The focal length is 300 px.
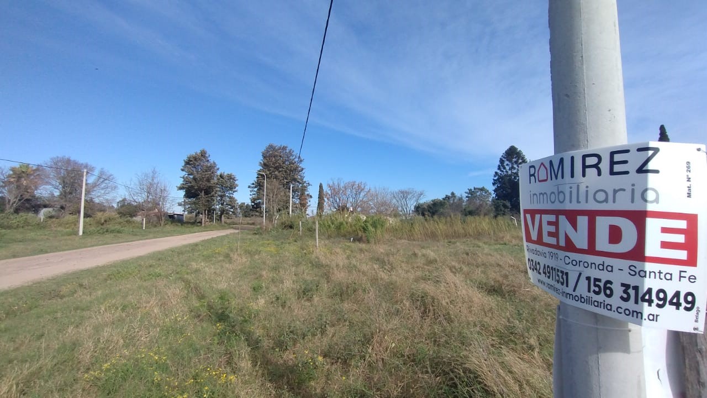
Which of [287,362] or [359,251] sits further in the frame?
[359,251]

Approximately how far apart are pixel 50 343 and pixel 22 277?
22.1ft

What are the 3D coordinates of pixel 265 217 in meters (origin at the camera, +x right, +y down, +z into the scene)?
(-7.65, 1.62, 25.83)

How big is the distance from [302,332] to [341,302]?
1.17 metres

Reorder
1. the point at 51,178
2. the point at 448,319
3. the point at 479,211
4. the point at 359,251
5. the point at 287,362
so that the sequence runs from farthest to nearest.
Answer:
the point at 51,178 → the point at 479,211 → the point at 359,251 → the point at 448,319 → the point at 287,362

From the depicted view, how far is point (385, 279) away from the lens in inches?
217

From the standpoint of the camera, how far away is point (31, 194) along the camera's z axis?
33719 millimetres

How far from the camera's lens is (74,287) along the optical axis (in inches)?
251

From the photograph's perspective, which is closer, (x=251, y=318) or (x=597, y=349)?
(x=597, y=349)

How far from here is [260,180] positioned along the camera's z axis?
43719 millimetres

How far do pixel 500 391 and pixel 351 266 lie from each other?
5.13 m

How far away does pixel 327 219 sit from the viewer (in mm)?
18547

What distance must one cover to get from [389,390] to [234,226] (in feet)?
134

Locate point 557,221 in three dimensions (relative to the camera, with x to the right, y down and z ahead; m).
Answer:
(0.73, 0.08, 1.06)

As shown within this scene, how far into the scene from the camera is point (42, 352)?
3205 mm

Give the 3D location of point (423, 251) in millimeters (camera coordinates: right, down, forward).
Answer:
(2251, 1669, 9445)

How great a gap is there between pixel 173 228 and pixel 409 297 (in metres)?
36.0

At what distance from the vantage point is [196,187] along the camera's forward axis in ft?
131

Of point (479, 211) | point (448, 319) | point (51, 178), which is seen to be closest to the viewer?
point (448, 319)

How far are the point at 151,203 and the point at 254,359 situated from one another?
40.1m

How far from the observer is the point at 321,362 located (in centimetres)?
285

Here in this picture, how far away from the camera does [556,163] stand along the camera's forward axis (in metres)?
1.05

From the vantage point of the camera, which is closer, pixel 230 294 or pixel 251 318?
pixel 251 318
